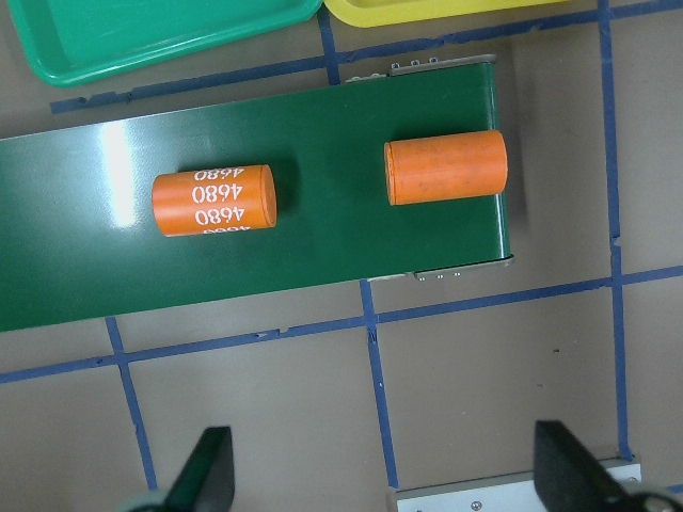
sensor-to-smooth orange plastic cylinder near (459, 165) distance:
34.7 cm
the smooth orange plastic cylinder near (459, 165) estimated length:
8.4 cm
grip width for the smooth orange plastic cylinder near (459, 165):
4.5 cm
